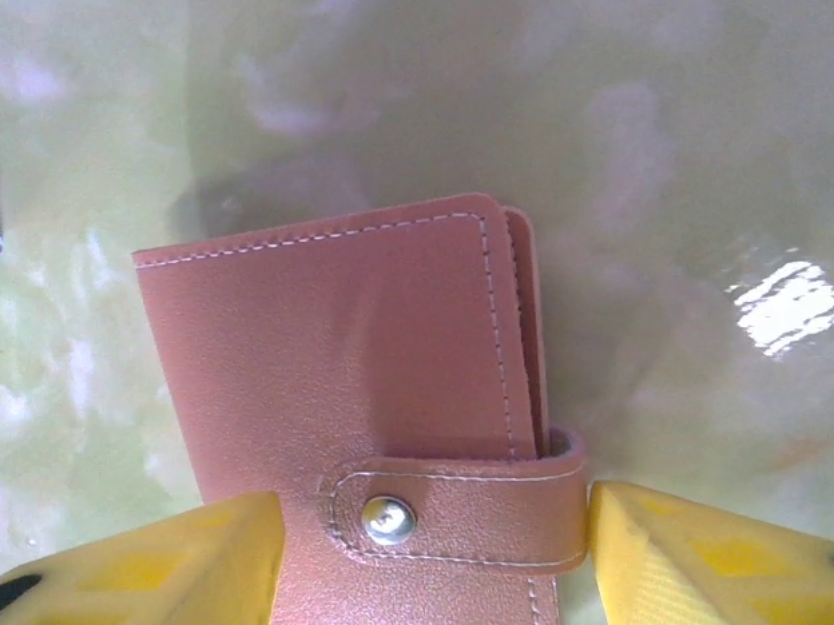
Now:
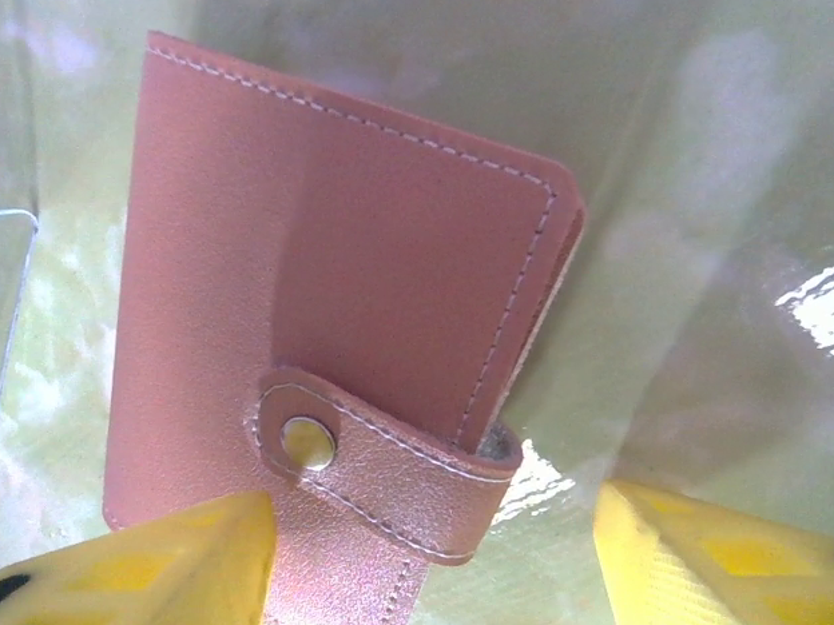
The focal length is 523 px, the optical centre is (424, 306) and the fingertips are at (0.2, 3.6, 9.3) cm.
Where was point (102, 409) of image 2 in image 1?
[71, 419]
